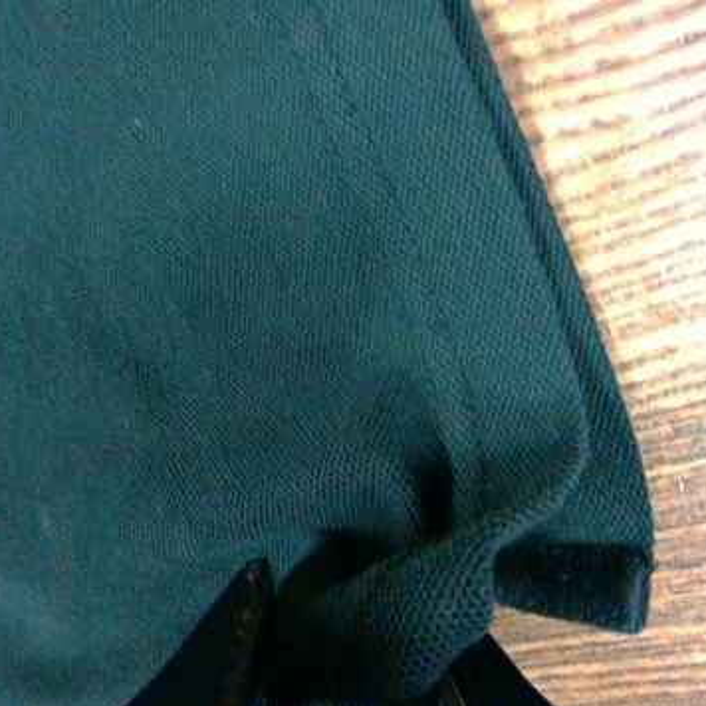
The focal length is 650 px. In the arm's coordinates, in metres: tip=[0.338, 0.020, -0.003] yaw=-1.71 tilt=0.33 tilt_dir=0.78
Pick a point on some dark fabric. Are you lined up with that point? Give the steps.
Dark fabric: at (161, 334)
Going straight down, the gripper lands at: (349, 590)
Error right in the image ≈ -0.034 m
Error up in the image ≈ 0.035 m
Image right, in the arm's axes = (cos(yaw), sin(yaw)) = (cos(-1.71), sin(-1.71)) = (-0.139, -0.990)
Image up, in the arm's axes = (-sin(yaw), cos(yaw)) = (0.990, -0.139)
Move = error right · image right + error up · image up = -0.034 · (-0.139, -0.990) + 0.035 · (0.990, -0.139) = (0.039, 0.029) m
New position = tip + move = (0.338, 0.020) + (0.039, 0.029) = (0.377, 0.049) m
Length of the move = √(0.039² + 0.029²) = 0.049 m
Lined up (within 0.02 m)? 0.049 ≥ 0.02, so no
